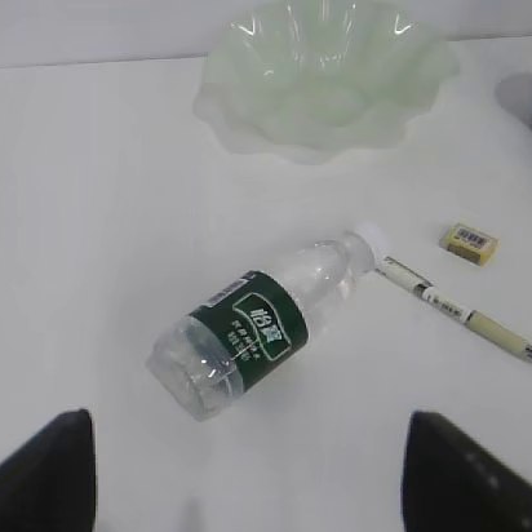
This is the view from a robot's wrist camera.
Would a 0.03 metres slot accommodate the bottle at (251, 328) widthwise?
No
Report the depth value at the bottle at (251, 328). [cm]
Roughly 36.7 centimetres
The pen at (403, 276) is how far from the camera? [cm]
Roughly 45.1 centimetres
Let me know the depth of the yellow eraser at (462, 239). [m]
Roughly 0.464 metres
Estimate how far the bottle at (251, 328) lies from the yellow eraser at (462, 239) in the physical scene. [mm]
Roughly 193 millimetres
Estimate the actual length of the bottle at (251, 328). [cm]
Roughly 17.9 centimetres
